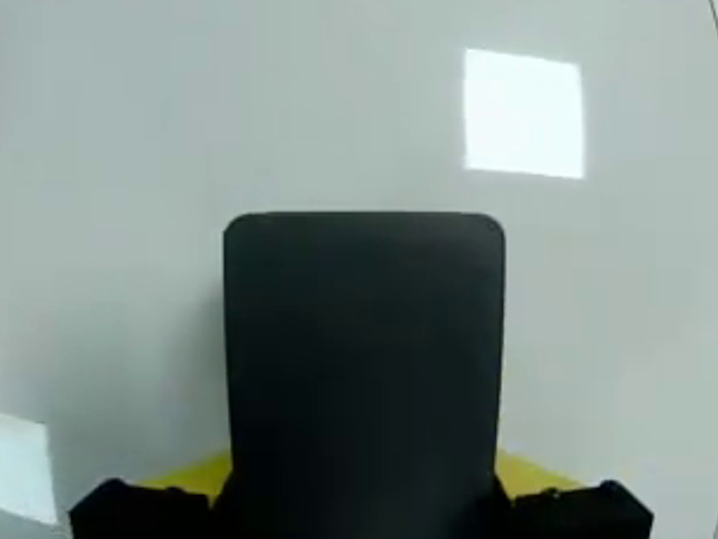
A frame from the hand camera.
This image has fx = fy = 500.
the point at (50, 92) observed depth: 13.9 centimeters
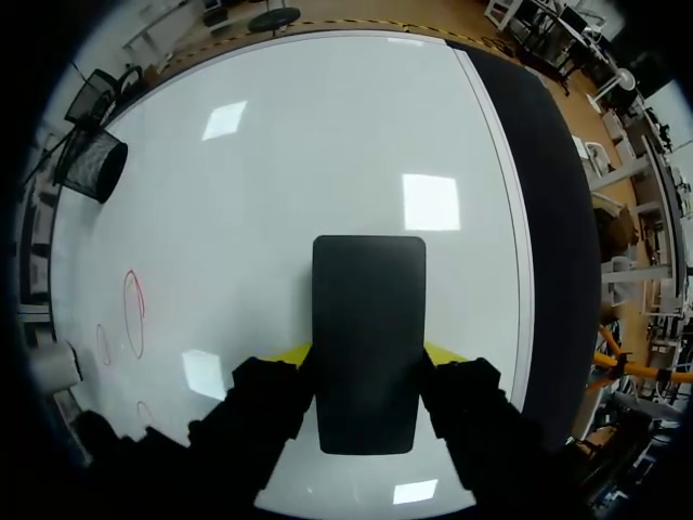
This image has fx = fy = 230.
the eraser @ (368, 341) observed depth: 9.0 centimeters
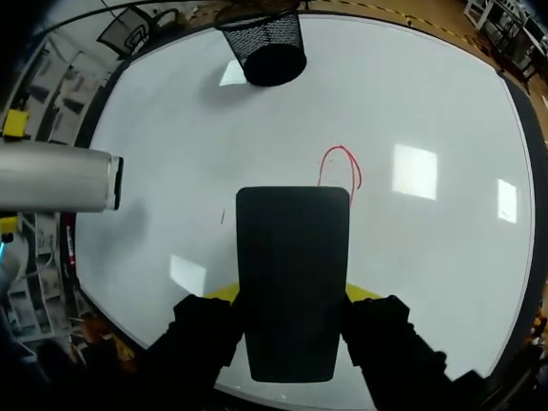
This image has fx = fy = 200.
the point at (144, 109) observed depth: 26.5 centimeters
